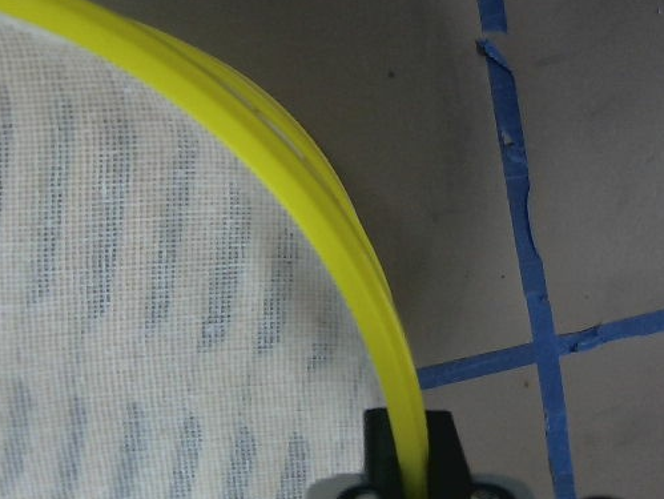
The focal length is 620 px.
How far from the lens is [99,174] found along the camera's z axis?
147 mm

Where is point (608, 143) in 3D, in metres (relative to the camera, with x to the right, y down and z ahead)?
(0.113, -0.043, 0.245)

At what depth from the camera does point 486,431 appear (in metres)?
0.27

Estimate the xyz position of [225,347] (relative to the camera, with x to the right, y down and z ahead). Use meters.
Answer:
(-0.027, 0.025, 0.159)

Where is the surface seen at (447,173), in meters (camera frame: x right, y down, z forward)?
(0.046, -0.030, 0.244)

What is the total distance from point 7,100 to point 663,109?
233 millimetres

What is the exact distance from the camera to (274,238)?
0.492ft

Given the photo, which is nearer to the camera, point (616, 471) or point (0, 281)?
point (0, 281)

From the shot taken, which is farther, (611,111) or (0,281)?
(611,111)

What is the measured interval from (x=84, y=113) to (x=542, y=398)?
0.22m

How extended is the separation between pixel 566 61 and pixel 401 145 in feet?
0.24

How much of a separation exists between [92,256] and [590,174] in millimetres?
192

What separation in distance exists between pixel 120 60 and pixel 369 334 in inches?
2.55

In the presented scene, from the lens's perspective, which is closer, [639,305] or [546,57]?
[546,57]

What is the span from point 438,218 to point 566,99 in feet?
0.23

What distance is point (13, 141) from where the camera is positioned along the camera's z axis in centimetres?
14.4

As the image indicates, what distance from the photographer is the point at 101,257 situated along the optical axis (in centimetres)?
15.4

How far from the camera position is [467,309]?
0.26m

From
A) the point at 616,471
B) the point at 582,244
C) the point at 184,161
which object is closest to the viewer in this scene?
the point at 184,161

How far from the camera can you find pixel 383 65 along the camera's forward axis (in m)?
0.23

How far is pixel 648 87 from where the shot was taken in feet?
0.79

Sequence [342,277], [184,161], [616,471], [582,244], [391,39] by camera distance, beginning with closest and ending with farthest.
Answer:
[342,277] → [184,161] → [391,39] → [582,244] → [616,471]

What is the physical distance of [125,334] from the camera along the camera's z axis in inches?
6.26
